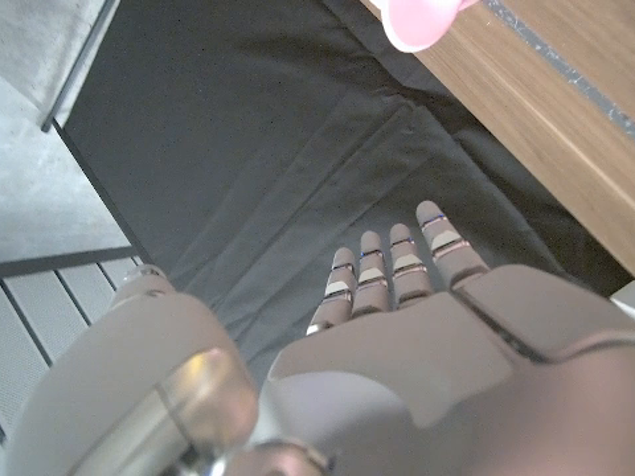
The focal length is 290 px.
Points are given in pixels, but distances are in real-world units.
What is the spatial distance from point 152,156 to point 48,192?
26.44 inches

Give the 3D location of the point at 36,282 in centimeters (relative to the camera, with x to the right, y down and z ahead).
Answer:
(-121.5, 17.8, 126.8)

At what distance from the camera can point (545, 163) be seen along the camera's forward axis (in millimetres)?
448

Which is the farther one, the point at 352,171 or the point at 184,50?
the point at 184,50

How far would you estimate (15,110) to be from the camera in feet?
2.855

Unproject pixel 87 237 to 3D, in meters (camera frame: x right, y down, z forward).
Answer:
(-1.125, 0.000, 1.444)

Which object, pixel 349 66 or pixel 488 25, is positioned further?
pixel 349 66

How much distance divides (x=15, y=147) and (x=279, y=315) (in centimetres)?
100.7

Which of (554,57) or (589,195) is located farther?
(589,195)

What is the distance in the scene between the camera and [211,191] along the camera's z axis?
0.754 metres

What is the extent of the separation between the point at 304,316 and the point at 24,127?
3.390 feet

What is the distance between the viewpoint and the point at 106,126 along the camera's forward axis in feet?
2.877

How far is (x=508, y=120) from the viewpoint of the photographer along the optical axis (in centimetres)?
45.2

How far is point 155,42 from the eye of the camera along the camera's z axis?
78.8 centimetres

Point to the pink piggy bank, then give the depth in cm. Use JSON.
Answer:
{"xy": [416, 20], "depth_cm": 14.0}

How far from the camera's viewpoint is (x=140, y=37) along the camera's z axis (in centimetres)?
80.5

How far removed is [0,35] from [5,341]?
962 millimetres

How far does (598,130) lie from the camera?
30.4 cm
